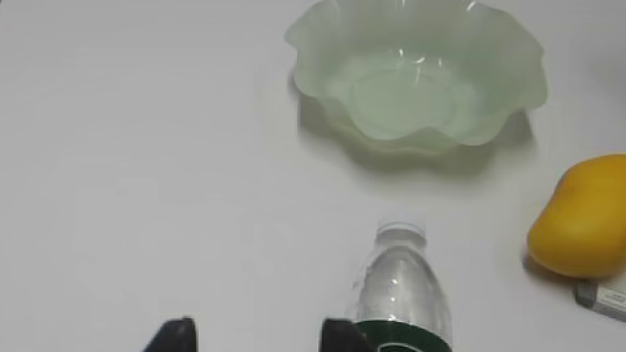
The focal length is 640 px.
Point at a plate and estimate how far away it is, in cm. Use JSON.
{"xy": [417, 68], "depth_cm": 59.2}
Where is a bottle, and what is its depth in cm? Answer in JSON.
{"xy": [407, 322], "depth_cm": 35.2}
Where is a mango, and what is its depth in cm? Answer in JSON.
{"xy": [595, 217], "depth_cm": 40.3}
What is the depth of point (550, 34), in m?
0.637
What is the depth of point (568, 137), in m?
0.531
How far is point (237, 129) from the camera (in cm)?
54.2
